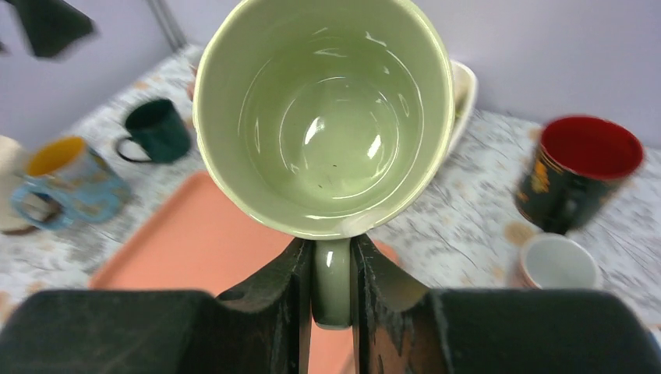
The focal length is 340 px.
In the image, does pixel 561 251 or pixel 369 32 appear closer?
pixel 369 32

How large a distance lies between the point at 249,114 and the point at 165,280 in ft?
1.260

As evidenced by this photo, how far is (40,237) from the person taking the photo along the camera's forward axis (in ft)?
1.737

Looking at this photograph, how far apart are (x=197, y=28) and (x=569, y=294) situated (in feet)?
3.193

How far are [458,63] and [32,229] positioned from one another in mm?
745

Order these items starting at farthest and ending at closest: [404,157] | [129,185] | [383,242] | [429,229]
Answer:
[129,185] > [429,229] > [383,242] > [404,157]

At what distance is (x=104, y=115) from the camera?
28.53 inches

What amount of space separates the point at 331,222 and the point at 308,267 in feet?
0.077

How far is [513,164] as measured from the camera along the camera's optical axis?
51.5cm

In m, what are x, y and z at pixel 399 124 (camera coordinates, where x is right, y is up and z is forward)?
(0.029, 0.029, 0.147)

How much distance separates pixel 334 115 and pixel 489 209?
1.263ft

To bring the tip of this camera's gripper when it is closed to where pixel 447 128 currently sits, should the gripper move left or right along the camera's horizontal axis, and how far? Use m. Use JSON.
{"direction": "right", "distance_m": 0.038}

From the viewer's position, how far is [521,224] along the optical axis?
45.0 cm

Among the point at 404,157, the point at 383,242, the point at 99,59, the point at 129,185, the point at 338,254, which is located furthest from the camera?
the point at 99,59

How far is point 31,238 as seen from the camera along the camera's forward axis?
53.0cm

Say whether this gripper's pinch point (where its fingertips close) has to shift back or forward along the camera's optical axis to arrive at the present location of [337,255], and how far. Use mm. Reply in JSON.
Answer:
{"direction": "back", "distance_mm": 28}

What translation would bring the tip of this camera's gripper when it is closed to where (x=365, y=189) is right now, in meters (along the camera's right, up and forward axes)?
(0.015, 0.019, 0.004)

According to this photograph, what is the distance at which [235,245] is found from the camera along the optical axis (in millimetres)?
461

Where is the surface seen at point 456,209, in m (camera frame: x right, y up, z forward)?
(0.173, -0.026, 0.476)

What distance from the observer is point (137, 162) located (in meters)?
0.585

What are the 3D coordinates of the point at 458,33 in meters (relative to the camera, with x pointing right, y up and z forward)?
(0.198, 0.250, 0.530)

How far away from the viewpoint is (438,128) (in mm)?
115

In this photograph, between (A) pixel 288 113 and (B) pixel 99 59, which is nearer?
(A) pixel 288 113

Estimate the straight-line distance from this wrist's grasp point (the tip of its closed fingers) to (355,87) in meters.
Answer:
0.066

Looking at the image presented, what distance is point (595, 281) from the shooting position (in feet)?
1.019

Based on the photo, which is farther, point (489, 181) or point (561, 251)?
point (489, 181)

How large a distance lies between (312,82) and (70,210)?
52.4cm
